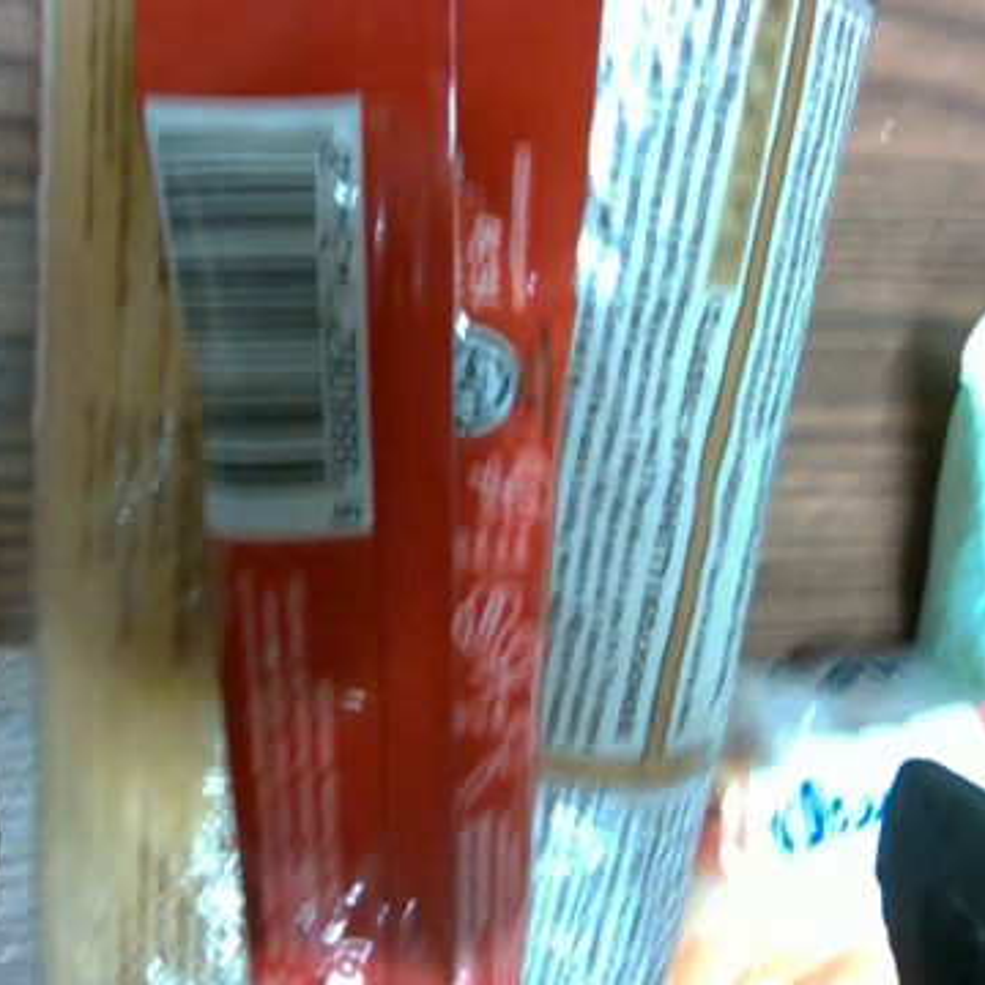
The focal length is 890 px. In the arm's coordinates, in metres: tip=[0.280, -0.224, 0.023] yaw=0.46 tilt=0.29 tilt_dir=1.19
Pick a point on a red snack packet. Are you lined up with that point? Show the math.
Red snack packet: at (381, 641)
Going straight down, the gripper lands at: (415, 809)
Gap right in the image ≈ -0.006 m
Gap up in the image ≈ 0.026 m
Image right, in the arm's axes = (cos(yaw), sin(yaw)) = (cos(0.46), sin(0.46)) = (0.896, 0.444)
Image up, in the arm's axes = (-sin(yaw), cos(yaw)) = (-0.444, 0.896)
Move = gap right × image right + gap up × image up = -0.006 × (0.896, 0.444) + 0.026 × (-0.444, 0.896) = (-0.017, 0.021) m
Goal = tip + move = (0.280, -0.224) + (-0.017, 0.021) = (0.263, -0.203) m
Distance to move = √((-0.017)² + 0.021²) = 0.027 m
Lined up (within 0.02 m)? 0.027 ≥ 0.02, so no
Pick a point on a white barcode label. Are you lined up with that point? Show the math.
White barcode label: at (253, 154)
Going straight down, the gripper lands at: (415, 809)
Gap right in the image ≈ -0.016 m
Gap up in the image ≈ 0.065 m
Image right, in the arm's axes = (cos(yaw), sin(yaw)) = (cos(0.46), sin(0.46)) = (0.896, 0.444)
Image up, in the arm's axes = (-sin(yaw), cos(yaw)) = (-0.444, 0.896)
Move = gap right × image right + gap up × image up = -0.016 × (0.896, 0.444) + 0.065 × (-0.444, 0.896) = (-0.043, 0.051) m
Goal = tip + move = (0.280, -0.224) + (-0.043, 0.051) = (0.237, -0.173) m
Distance to move = √((-0.043)² + 0.051²) = 0.067 m
Lined up (within 0.02 m)? 0.067 ≥ 0.02, so no
